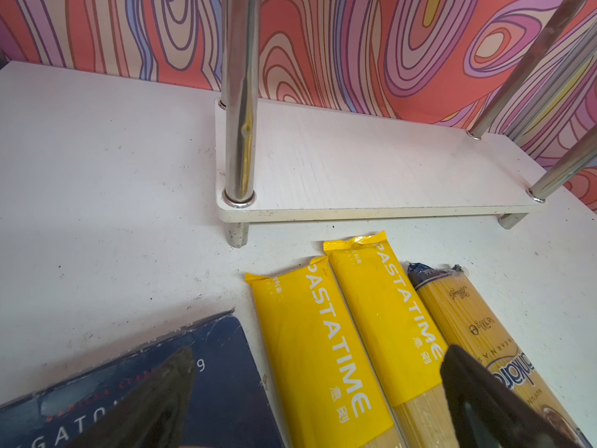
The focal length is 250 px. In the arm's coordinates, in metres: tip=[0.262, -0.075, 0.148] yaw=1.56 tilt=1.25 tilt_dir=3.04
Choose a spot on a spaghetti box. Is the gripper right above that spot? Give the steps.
Spaghetti box: pixel (230, 417)
Where the gripper would land: (278, 407)
Offset right in the image ≈ -0.026 m
Offset up in the image ≈ -0.005 m
Image right, in the arm's axes = (cos(yaw), sin(yaw)) = (cos(1.56), sin(1.56)) = (0.011, 1.000)
Image up, in the arm's axes = (-sin(yaw), cos(yaw)) = (-1.000, 0.011)
Move = offset right × image right + offset up × image up = -0.026 × (0.011, 1.000) + (-0.005) × (-1.000, 0.011) = (0.005, -0.026) m
Goal = tip + move = (0.262, -0.075) + (0.005, -0.026) = (0.267, -0.101) m
Distance to move = √(0.005² + (-0.026)²) = 0.026 m
Lined up (within 0.02 m)? 0.026 ≥ 0.02, so no
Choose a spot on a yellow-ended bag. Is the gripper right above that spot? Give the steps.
Yellow-ended bag: pixel (337, 413)
Where the gripper would land: (278, 407)
Offset right in the image ≈ 0.050 m
Offset up in the image ≈ 0.005 m (as if seen from straight overhead; perspective puts the point's pixel below the landing spot)
Image right, in the arm's axes = (cos(yaw), sin(yaw)) = (cos(1.56), sin(1.56)) = (0.011, 1.000)
Image up, in the arm's axes = (-sin(yaw), cos(yaw)) = (-1.000, 0.011)
Move = offset right × image right + offset up × image up = 0.050 × (0.011, 1.000) + 0.005 × (-1.000, 0.011) = (-0.004, 0.050) m
Goal = tip + move = (0.262, -0.075) + (-0.004, 0.050) = (0.258, -0.025) m
Distance to move = √((-0.004)² + 0.050²) = 0.050 m
Lined up (within 0.02 m)? 0.050 ≥ 0.02, so no
